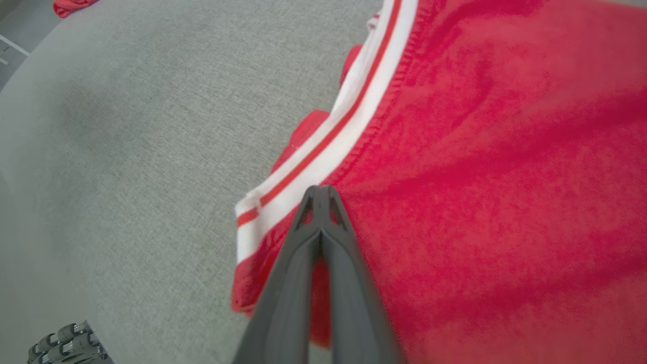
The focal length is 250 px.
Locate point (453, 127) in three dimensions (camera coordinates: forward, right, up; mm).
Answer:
(99, 53, 21)

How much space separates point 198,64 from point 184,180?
92 millimetres

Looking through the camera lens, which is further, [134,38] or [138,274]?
[134,38]

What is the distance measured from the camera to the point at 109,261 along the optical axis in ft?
0.482

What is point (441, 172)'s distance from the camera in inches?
3.74

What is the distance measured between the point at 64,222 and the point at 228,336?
6.24 inches

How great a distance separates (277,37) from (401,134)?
12.2cm

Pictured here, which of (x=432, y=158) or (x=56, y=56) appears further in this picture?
(x=56, y=56)

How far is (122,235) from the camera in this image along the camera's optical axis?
149 mm

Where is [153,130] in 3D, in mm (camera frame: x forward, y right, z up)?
(170, -117, 33)

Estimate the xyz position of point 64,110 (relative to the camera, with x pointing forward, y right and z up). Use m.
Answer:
(0.213, -0.233, 0.061)

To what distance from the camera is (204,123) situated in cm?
15.8

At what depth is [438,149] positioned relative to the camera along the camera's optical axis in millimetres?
96

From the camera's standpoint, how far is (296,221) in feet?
0.285

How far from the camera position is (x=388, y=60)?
0.107 meters

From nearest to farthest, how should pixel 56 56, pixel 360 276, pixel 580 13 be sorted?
pixel 360 276 → pixel 580 13 → pixel 56 56

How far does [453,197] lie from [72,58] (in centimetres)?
37.3

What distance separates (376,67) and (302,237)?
0.079 m

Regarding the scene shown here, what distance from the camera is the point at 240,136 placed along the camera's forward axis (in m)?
0.147

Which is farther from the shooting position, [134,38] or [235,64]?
[134,38]

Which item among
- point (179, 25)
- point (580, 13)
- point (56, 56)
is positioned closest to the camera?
point (580, 13)

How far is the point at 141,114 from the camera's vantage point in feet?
0.586

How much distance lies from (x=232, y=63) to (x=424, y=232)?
164 millimetres
